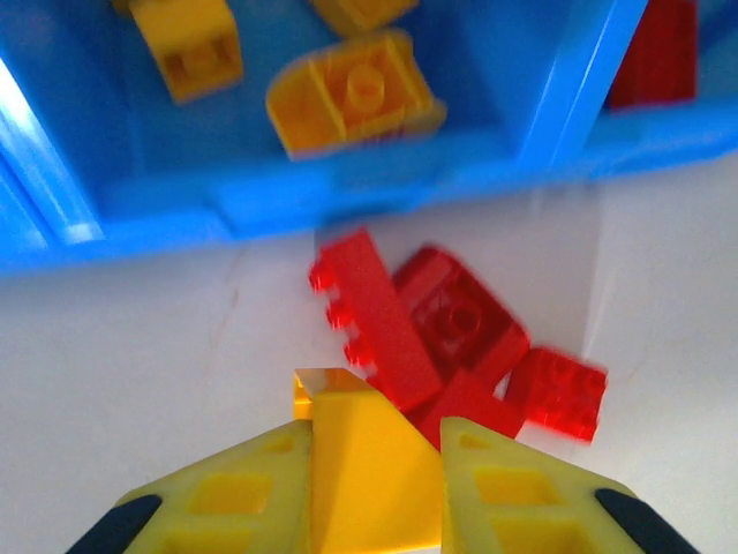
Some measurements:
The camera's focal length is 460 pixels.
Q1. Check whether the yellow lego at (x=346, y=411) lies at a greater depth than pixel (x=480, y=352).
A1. no

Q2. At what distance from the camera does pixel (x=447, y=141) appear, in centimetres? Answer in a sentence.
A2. Pixel (x=447, y=141) has a depth from the camera of 14.9 centimetres.

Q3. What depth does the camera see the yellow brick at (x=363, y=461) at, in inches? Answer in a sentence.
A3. In this image, the depth of the yellow brick at (x=363, y=461) is roughly 3.2 inches.

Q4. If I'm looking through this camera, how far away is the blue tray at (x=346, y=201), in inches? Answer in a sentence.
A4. Seen from the camera, the blue tray at (x=346, y=201) lies at a depth of 5.9 inches.

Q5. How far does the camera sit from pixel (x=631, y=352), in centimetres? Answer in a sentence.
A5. Relative to the camera, pixel (x=631, y=352) sits at a depth of 21.2 centimetres.

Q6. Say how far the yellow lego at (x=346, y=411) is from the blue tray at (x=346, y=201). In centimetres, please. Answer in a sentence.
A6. The 3D distance between the yellow lego at (x=346, y=411) and the blue tray at (x=346, y=201) comes to 8.4 centimetres.

